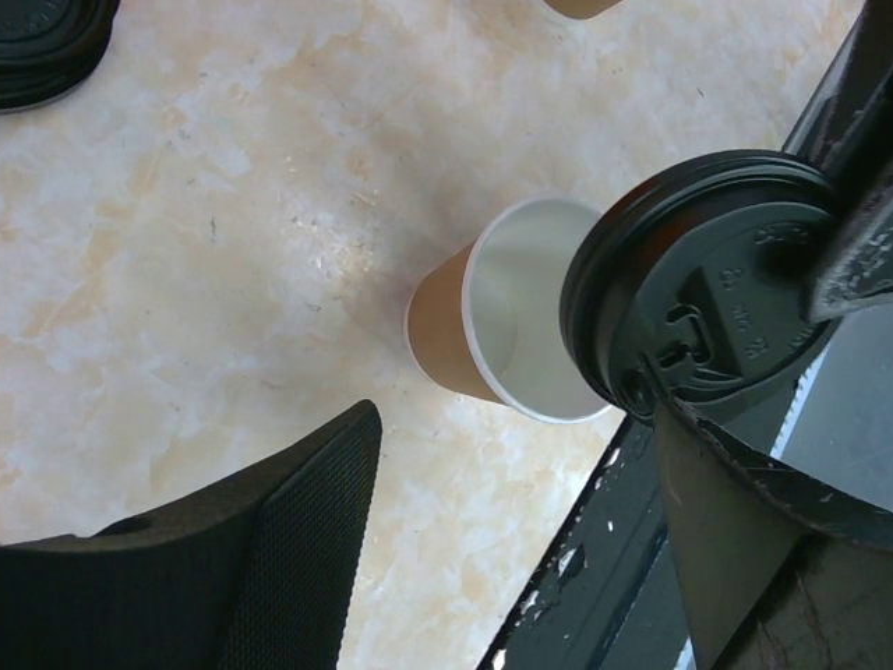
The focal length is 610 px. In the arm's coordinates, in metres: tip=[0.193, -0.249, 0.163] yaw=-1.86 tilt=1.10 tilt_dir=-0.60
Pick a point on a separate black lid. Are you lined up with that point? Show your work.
Separate black lid: at (7, 52)
Spot straight below the gripper: (349, 418)
Gap right in the image ≈ -0.127 m
Gap up in the image ≈ 0.114 m
Image right, in the arm's axes = (cos(yaw), sin(yaw)) = (cos(-1.86), sin(-1.86)) = (-0.285, -0.958)
Image up, in the arm's axes = (-sin(yaw), cos(yaw)) = (0.958, -0.285)
Move = gap right × image right + gap up × image up = -0.127 × (-0.285, -0.958) + 0.114 × (0.958, -0.285) = (0.145, 0.089) m
Goal = tip + move = (0.193, -0.249) + (0.145, 0.089) = (0.338, -0.160) m
Length of the move = √(0.145² + 0.089²) = 0.170 m
Lined up (within 0.02 m)? 0.170 ≥ 0.02, so no
